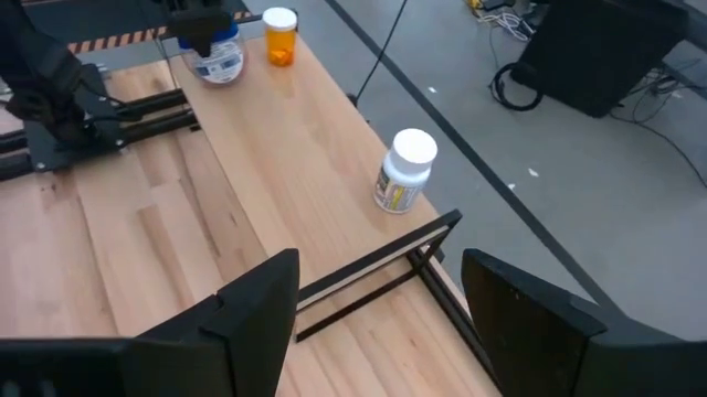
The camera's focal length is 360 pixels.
Not the pixel distance, the real one: how far is the point at 310,239 from the point at 650,150 (m)? Round it. Answer in JSON.

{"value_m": 2.4}

Quick one: depth of the point at 308,194 (m)? Round it. Answer in JSON.

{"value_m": 0.4}

Can you measure the point at 348,72 to the point at 495,81 (m)? Round it. Answer in JSON.

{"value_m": 0.9}

Quick one: depth of the point at 602,290 (m)? Round it. Answer in JSON.

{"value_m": 1.5}

